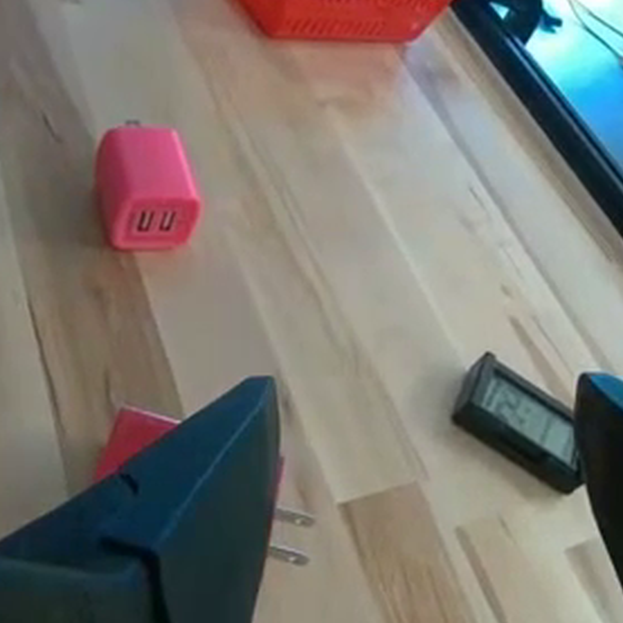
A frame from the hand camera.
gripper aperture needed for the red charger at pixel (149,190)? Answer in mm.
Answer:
42 mm
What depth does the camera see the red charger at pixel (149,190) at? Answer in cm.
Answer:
28.2 cm
